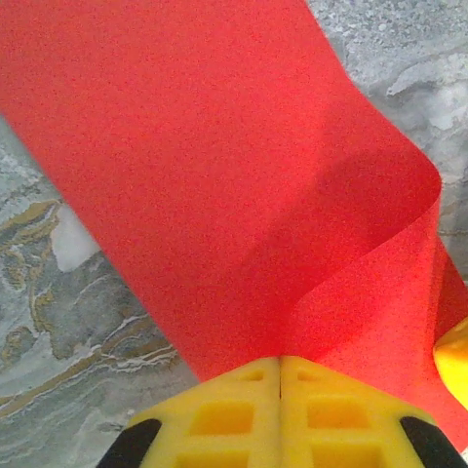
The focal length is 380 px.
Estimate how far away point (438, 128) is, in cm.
14.2
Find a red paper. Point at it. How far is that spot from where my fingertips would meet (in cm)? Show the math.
Where the fingertips would meet: pixel (277, 378), depth ≈ 9.3 cm
Red paper: pixel (263, 210), depth ≈ 12.1 cm
Ahead = object depth − fingertip depth = 12.1 − 9.3 = 2.8 cm
Right of the fingertips ≈ -0.4 cm
Down from the fingertips ≈ -4.3 cm
Distance = √(ahead² + right² + down²) = √(2.8² + (-0.4)² + (-4.3)²) = 5.1 cm
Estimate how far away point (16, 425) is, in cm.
9.9
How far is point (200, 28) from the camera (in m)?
0.11
